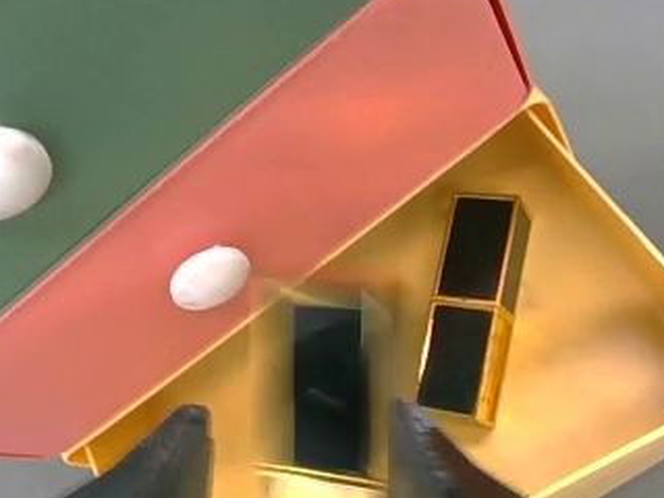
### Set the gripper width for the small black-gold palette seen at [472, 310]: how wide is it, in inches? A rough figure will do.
1 inch

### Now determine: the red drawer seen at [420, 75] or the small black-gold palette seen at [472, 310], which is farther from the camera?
The small black-gold palette

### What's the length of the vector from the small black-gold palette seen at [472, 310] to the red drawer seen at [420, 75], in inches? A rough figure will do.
4 inches

